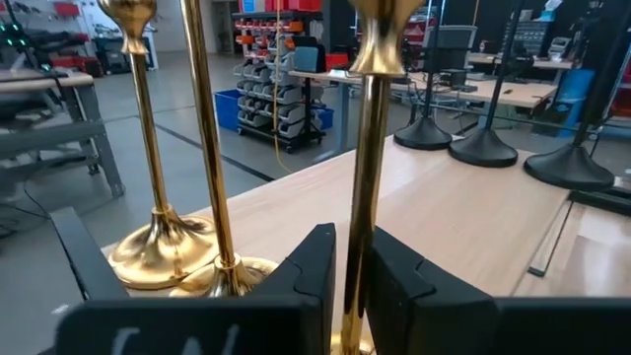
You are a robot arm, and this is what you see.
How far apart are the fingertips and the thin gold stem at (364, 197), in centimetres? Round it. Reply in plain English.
Right now, the thin gold stem at (364, 197) is 4 cm from the gripper tips.

